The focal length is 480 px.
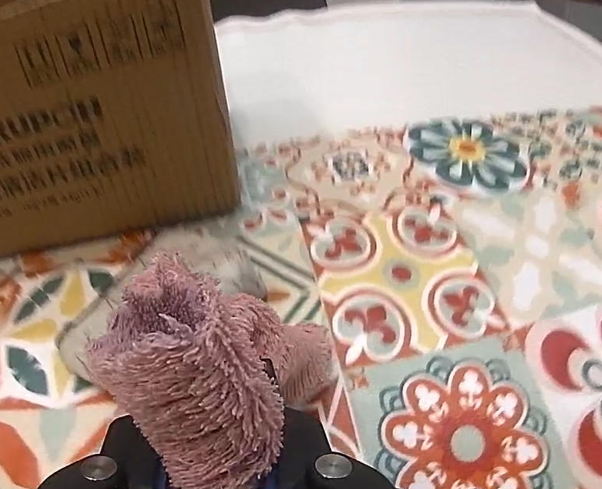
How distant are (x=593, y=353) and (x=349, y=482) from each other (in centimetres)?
20.0

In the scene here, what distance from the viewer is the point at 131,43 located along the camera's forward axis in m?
0.202

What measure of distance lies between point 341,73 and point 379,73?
0.036 m

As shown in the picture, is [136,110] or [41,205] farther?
[41,205]

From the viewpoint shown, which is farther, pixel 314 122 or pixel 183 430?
pixel 314 122

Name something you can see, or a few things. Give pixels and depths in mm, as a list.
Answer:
- mauve fuzzy towel (205, 376): 73 mm
- patterned tablecloth (478, 258): 262 mm

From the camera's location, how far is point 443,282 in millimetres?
251

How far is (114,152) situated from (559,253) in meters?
0.262

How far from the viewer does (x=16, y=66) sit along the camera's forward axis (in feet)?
0.628

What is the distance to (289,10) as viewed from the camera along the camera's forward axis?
60.2 centimetres

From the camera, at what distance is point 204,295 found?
0.266ft

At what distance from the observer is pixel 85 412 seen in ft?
0.653

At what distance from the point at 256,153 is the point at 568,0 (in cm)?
223.6

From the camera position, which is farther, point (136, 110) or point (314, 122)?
point (314, 122)

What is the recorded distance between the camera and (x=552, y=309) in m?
0.233

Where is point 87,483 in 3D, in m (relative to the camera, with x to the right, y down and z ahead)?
(-0.034, 0.040, 0.067)

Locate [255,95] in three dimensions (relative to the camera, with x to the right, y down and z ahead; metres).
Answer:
(-0.037, -0.130, 0.406)

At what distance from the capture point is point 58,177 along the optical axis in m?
0.240
